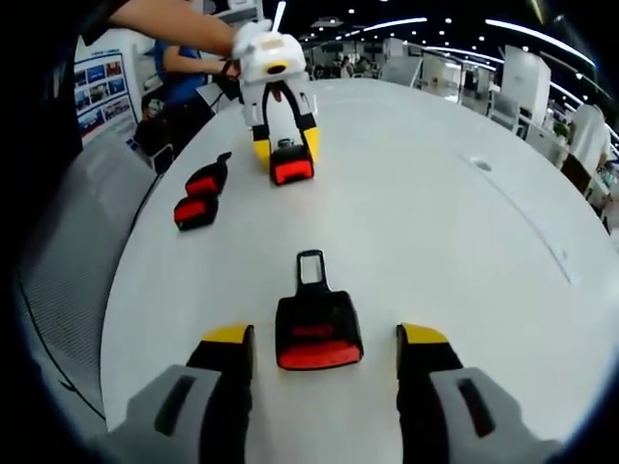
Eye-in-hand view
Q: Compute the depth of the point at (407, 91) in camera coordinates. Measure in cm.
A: 81.1 cm
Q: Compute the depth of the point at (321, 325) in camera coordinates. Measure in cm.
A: 10.2 cm
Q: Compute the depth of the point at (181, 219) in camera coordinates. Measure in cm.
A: 19.6 cm
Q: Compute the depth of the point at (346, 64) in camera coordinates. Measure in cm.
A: 415.6 cm
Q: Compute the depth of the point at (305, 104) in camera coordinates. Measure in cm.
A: 23.2 cm
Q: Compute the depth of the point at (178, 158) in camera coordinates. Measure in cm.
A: 41.1 cm
